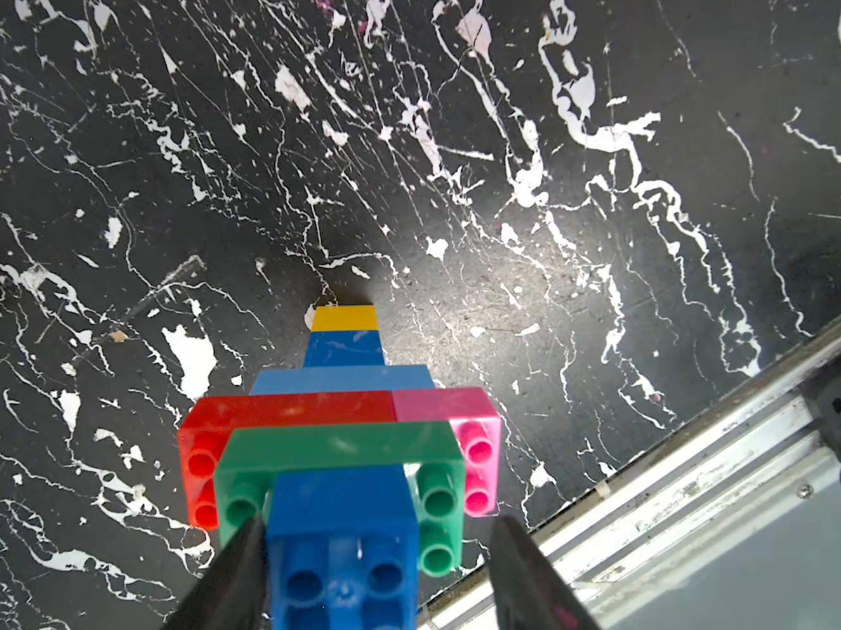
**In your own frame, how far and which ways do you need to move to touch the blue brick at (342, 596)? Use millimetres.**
Left 8 millimetres, down 0 millimetres, back 11 millimetres

